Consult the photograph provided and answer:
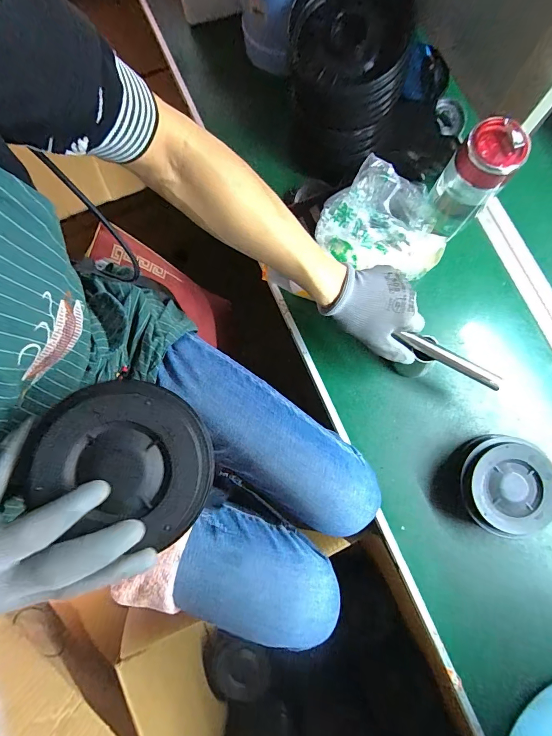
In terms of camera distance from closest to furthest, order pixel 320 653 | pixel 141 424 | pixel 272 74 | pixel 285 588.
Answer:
pixel 141 424, pixel 285 588, pixel 272 74, pixel 320 653

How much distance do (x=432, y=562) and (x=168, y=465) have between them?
1.346 ft

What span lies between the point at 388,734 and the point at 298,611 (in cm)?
49.8

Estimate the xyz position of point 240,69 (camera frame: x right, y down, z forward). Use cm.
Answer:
(-6.2, -52.7, 64.8)

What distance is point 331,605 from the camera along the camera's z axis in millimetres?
386

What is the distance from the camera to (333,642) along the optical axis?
700 millimetres

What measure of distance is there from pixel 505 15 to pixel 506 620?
2.731 feet

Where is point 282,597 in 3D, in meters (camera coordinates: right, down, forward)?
(0.007, 0.229, 0.366)

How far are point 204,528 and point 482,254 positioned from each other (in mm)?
552

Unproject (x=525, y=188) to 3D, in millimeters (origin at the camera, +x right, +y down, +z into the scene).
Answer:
(468, -336, 688)

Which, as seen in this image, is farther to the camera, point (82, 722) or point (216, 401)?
point (82, 722)

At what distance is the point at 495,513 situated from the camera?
45.8cm

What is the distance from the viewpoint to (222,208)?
13.66 inches

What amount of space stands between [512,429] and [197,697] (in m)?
0.748

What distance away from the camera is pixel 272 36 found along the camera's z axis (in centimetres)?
55.1

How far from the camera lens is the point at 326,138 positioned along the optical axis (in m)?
0.542

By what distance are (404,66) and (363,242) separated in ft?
0.674

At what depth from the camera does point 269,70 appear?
622 mm

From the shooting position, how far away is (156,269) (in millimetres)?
615

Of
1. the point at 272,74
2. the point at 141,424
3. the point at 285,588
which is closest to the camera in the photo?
the point at 141,424

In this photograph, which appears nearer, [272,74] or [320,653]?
[272,74]

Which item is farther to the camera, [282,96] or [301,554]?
[282,96]

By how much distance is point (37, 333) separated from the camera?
10.34 inches
